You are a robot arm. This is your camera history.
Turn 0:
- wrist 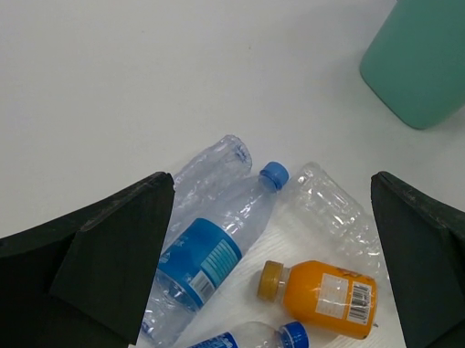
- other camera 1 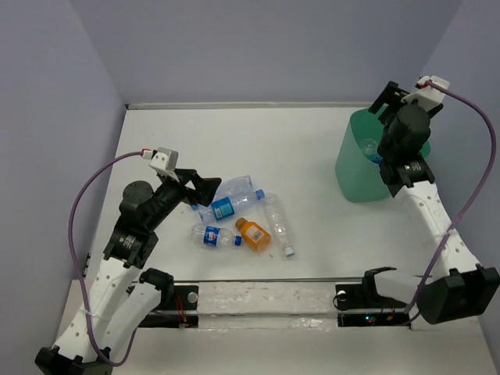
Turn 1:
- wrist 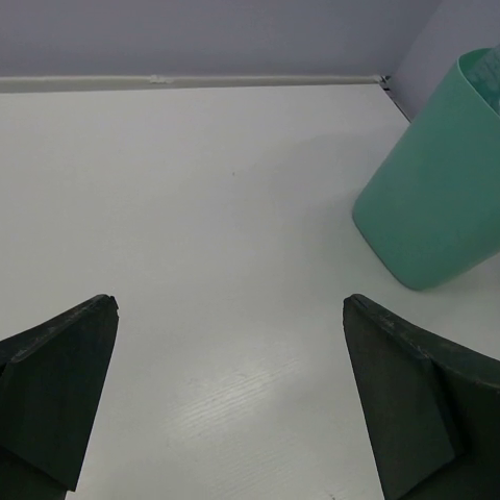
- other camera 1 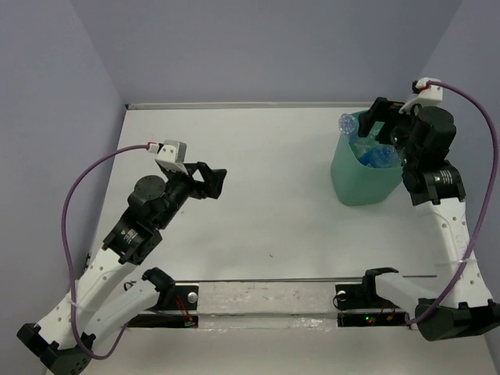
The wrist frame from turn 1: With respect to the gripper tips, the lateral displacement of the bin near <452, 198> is 25 cm to the right.
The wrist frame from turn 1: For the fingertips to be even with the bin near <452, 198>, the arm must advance 27 cm.
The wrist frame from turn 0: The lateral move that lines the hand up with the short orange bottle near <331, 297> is 5 cm to the right.
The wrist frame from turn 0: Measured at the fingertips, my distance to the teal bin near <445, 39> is 42 cm.
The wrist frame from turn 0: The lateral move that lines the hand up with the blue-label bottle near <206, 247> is 7 cm to the left.
